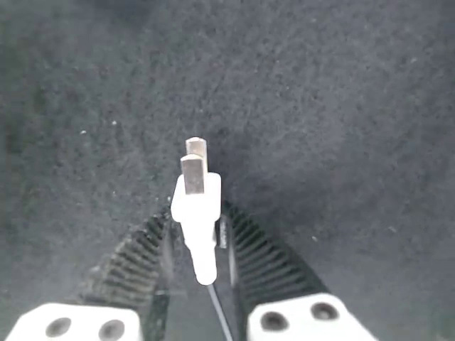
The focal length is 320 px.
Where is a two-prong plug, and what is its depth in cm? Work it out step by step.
Position in the image: (197, 207)
Edges: (171, 211), (220, 211)
Size in the image = 220 - 171 = 49 px
True size: about 1.6 cm
Distance = focal length * true size / size in the image = 320 * 1.6 / 49 = 10.4 cm
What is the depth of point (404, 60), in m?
0.103
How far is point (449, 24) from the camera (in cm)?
9.8
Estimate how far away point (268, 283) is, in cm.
8.6
